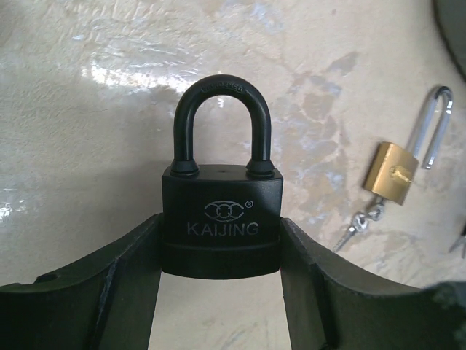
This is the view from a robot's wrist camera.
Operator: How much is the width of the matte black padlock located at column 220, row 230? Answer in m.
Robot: Around 0.050 m across.
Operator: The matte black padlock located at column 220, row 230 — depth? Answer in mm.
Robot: Maybe 119 mm.
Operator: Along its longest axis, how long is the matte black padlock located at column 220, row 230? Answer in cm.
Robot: My estimate is 8.5 cm.
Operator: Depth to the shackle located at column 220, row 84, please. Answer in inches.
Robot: The camera is 4.4 in from the shackle located at column 220, row 84.
